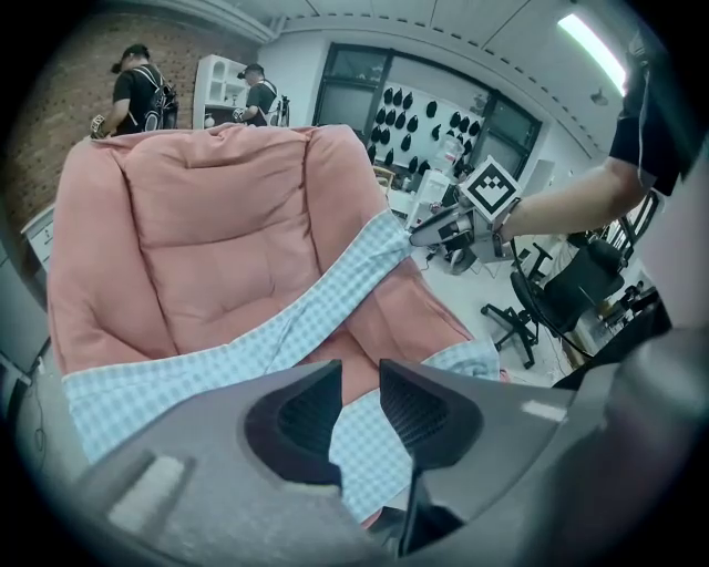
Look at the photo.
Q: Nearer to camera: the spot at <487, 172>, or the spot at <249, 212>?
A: the spot at <487, 172>
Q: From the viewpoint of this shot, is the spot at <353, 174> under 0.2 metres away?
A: no
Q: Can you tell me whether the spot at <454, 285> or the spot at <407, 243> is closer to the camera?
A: the spot at <407, 243>
